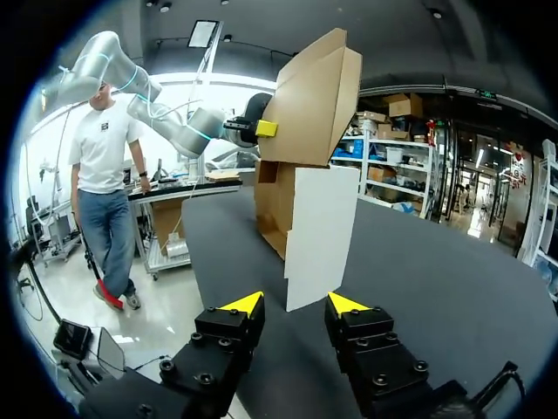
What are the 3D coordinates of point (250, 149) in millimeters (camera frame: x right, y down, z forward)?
(-752, -1334, 3079)

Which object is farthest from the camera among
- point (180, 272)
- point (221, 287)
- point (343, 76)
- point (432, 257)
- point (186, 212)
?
point (180, 272)

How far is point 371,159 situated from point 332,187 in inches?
121.49

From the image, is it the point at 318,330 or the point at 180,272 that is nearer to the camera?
the point at 318,330

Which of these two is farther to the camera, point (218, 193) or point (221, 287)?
point (218, 193)

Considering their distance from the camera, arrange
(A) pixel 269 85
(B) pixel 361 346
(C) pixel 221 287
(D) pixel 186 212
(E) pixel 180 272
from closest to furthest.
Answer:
(B) pixel 361 346
(C) pixel 221 287
(D) pixel 186 212
(E) pixel 180 272
(A) pixel 269 85

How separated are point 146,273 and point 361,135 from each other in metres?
3.616

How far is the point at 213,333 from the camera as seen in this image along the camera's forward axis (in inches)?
2.67

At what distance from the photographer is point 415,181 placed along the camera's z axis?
93.26 inches

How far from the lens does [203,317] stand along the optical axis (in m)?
0.071

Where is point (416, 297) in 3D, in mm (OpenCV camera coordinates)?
(161, 95, 184)

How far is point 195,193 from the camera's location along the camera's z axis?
1251 millimetres

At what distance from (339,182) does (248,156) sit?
3.099m

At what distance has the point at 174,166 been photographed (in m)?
2.312

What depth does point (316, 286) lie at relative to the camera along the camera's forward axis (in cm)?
18.2

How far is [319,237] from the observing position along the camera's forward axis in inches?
6.38

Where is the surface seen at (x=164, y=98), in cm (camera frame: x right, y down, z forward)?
(-217.2, -212.6, 198.9)

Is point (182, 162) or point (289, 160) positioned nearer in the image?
point (289, 160)

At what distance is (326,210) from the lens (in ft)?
0.514

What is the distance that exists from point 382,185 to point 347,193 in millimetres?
2868

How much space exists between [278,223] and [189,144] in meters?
0.355

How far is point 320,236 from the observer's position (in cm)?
16.2

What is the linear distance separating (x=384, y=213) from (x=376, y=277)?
1.407 feet
